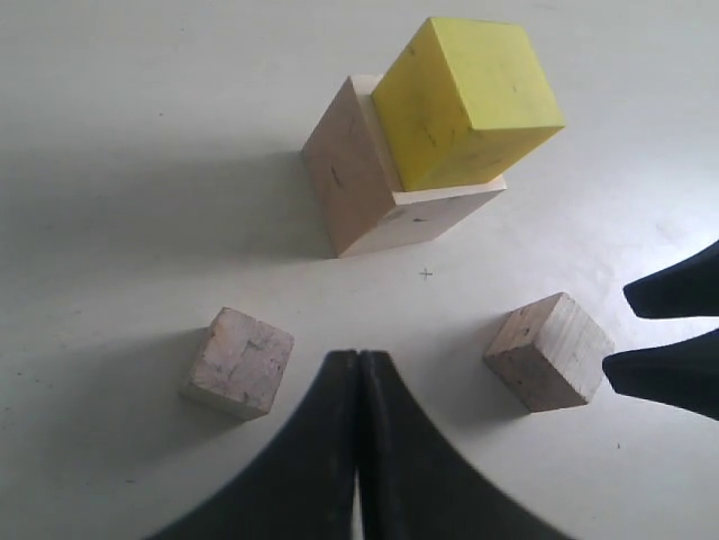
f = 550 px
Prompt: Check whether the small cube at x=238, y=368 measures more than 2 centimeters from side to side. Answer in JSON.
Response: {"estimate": true}

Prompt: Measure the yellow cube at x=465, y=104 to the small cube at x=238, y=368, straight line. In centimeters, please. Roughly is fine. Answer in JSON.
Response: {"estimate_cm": 16}

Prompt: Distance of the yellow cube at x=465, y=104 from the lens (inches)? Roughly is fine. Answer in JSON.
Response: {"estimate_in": 9}

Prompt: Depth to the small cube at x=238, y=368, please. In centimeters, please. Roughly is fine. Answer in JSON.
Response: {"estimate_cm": 26}

